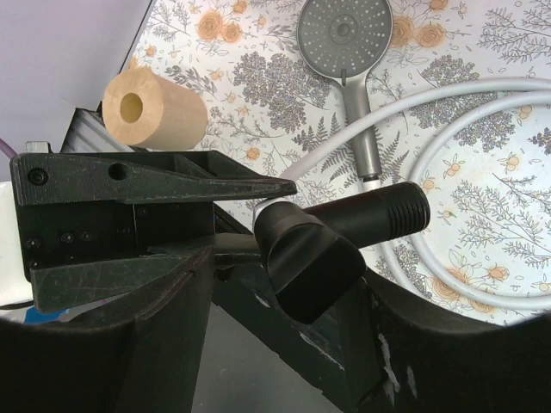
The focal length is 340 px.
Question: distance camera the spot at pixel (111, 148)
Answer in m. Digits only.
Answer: 0.61

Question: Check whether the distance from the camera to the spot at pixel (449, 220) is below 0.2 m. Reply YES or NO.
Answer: NO

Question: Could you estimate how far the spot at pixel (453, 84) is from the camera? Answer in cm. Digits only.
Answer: 41

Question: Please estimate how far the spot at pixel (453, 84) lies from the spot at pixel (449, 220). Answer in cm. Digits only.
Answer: 17

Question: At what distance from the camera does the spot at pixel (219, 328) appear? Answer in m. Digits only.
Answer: 0.55

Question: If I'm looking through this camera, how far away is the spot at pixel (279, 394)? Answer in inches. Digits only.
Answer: 20

